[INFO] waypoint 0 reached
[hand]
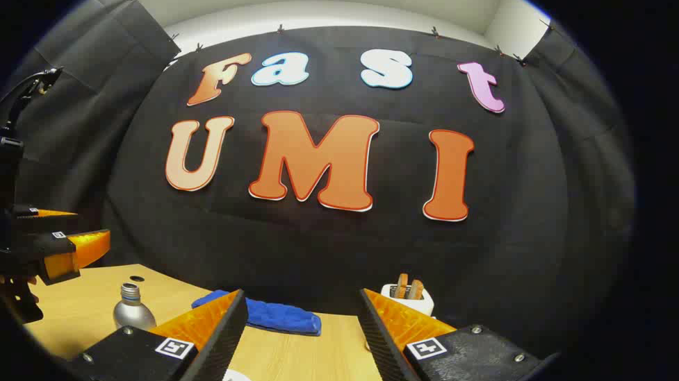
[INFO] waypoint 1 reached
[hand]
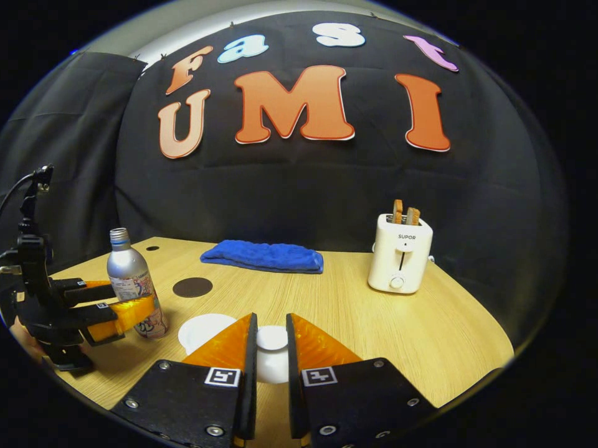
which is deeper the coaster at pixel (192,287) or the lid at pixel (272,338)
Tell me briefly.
The coaster is more distant.
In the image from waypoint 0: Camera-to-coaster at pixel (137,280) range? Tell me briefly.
That's 43.9 centimeters.
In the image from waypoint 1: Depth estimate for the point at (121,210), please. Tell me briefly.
Roughly 72.8 centimeters from the viewpoint.
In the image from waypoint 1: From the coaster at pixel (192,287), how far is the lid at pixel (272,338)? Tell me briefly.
Roughly 37.4 centimeters.
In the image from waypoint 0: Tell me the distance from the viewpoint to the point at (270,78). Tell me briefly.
The point at (270,78) sits about 72.4 centimeters away.
